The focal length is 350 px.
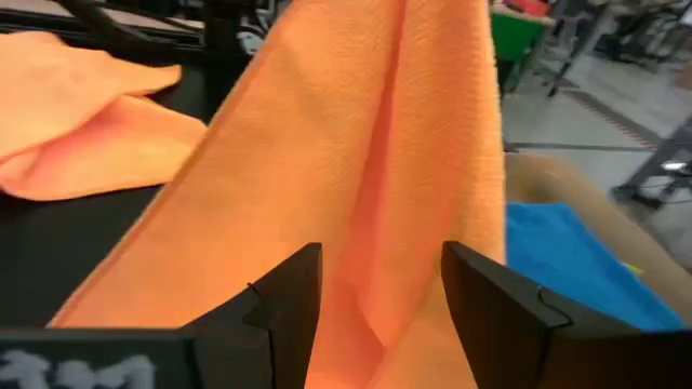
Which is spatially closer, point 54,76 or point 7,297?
point 7,297

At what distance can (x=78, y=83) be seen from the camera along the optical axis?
1.102ft

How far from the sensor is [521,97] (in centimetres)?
316.4

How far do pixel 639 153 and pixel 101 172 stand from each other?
3528 millimetres

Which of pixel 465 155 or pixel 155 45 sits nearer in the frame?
pixel 465 155

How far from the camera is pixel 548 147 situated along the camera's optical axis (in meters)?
2.507

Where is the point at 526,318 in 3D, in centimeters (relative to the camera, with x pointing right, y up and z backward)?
(3.3, -2.2, -6.3)

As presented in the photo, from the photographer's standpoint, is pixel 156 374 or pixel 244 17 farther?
pixel 244 17

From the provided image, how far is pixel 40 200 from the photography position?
0.267 m

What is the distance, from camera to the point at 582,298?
0.906ft

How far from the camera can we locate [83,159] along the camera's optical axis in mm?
300

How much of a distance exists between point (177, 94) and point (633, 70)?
19.380ft

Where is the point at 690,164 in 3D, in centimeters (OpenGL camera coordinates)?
(213.3, 19.7, -214.5)

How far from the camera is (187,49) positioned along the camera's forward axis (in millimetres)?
492

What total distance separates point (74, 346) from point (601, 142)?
136.23 inches

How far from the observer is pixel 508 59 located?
266.6 centimetres

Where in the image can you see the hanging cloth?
[368, 162]
